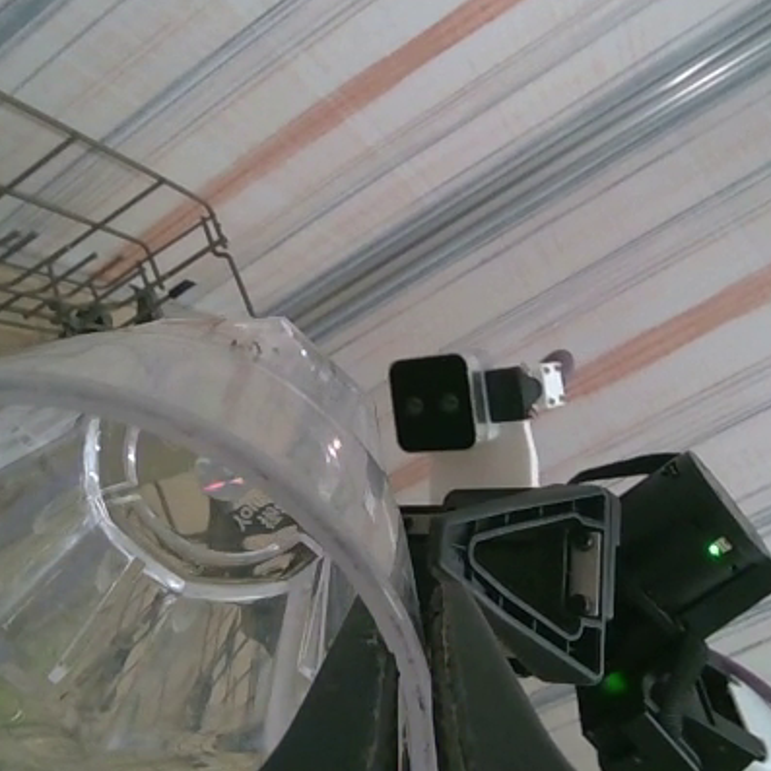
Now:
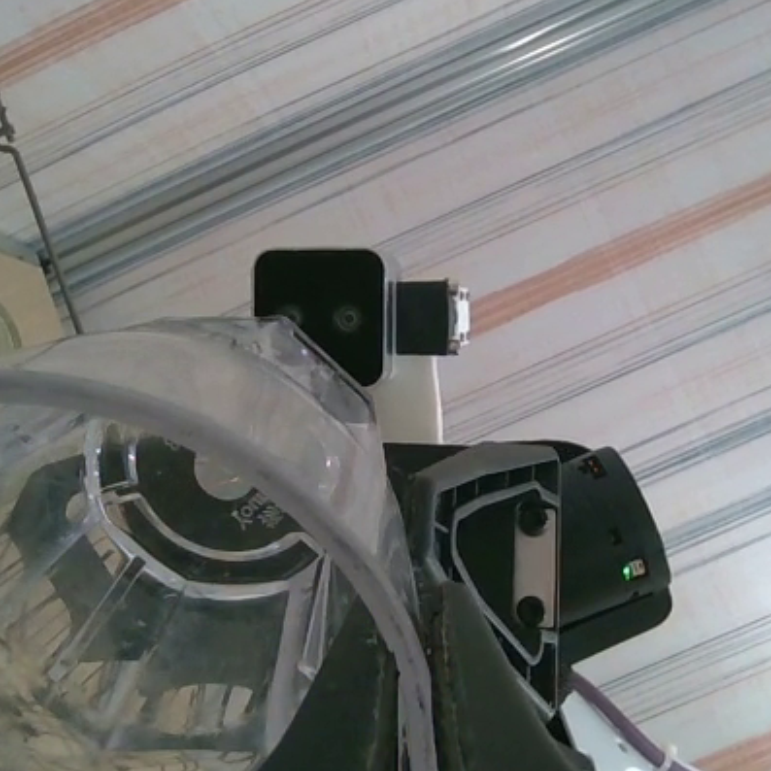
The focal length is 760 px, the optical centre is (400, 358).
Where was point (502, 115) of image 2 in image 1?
[643, 163]
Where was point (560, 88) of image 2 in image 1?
[697, 130]
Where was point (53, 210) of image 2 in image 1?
[261, 297]
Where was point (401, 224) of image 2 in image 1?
[556, 275]
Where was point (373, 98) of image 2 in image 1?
[521, 165]
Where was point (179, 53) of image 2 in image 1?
[348, 157]
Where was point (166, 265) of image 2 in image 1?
[354, 332]
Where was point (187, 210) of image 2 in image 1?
[368, 284]
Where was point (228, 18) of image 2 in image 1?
[384, 124]
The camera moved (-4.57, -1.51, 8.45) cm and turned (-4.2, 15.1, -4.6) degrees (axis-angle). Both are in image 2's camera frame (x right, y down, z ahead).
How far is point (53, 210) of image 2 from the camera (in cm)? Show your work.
In image 1: (261, 297)
Lens distortion: small
Corrected for the turn = (261, 297) rotated by (4.2, -15.1, 4.6) degrees = (44, 212)
Disparity in x = 44 - 53 = -9 px, too small to triangulate
Depth: about 78.8 cm
